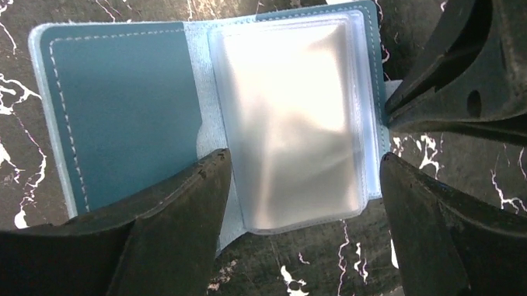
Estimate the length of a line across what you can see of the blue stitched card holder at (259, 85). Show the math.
Actual span ≈ 13.4 cm
Opposite edges: (51, 142), (383, 117)
Apparent span = sqrt((383 - 51)^2 + (142 - 117)^2) = 333 px
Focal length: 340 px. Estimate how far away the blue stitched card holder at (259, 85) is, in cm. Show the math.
Distance from the camera = focal length * actual span / apparent span = 340 * 13.4 / 333 = 13.7 cm
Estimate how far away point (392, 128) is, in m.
0.167
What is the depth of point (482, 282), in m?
0.063
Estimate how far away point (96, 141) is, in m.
0.101
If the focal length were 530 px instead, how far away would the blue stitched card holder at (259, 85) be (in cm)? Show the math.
Distance from the camera = focal length * actual span / apparent span = 530 * 13.4 / 333 = 21.3 cm
